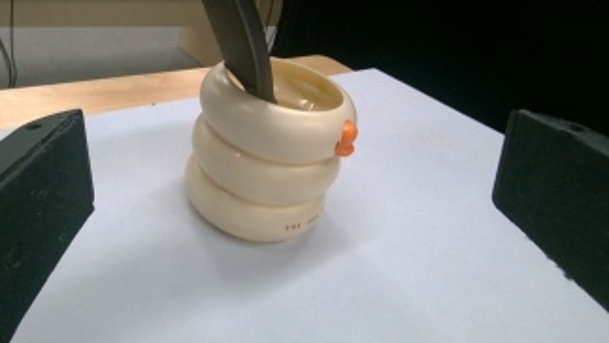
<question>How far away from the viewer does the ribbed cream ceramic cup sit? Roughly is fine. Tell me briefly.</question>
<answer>0.23 metres or so.</answer>
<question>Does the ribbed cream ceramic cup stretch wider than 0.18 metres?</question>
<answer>nope</answer>
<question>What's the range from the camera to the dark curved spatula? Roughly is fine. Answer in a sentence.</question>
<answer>The camera is 0.19 metres from the dark curved spatula.</answer>
